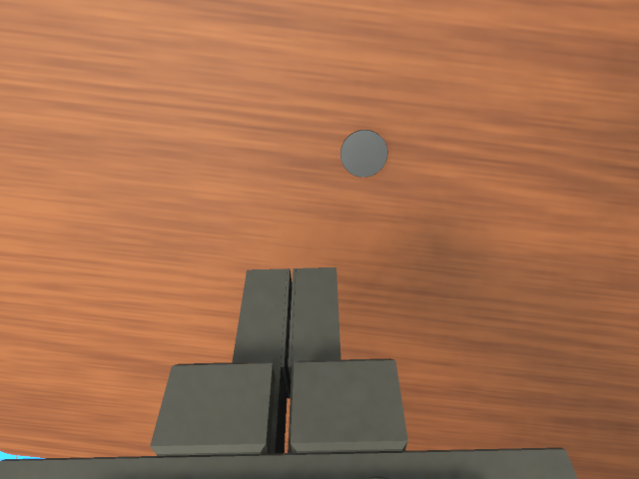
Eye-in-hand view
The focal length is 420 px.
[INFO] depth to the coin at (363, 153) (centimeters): 21
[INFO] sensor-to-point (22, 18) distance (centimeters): 19
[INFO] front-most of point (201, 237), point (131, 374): point (201, 237)
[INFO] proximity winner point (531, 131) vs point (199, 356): point (531, 131)
